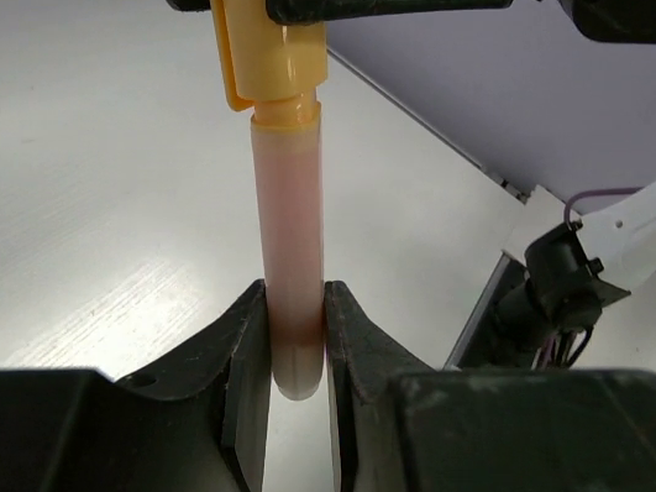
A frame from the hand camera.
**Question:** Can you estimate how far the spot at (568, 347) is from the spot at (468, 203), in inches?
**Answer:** Approx. 9.5 inches

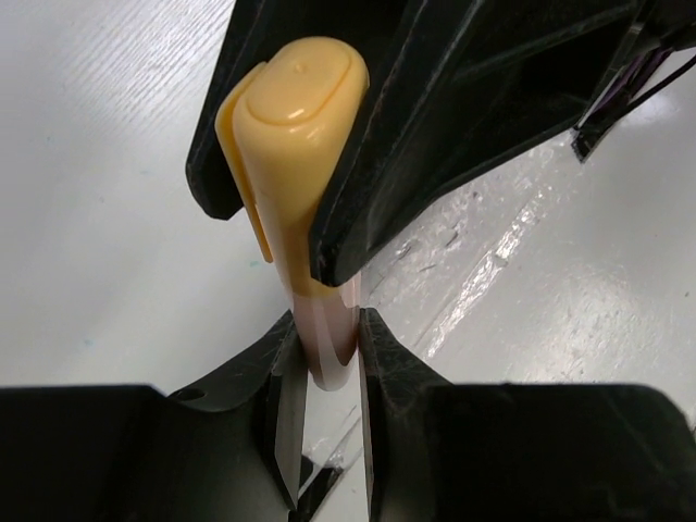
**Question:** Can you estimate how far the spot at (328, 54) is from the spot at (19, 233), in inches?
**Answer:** Approx. 12.7 inches

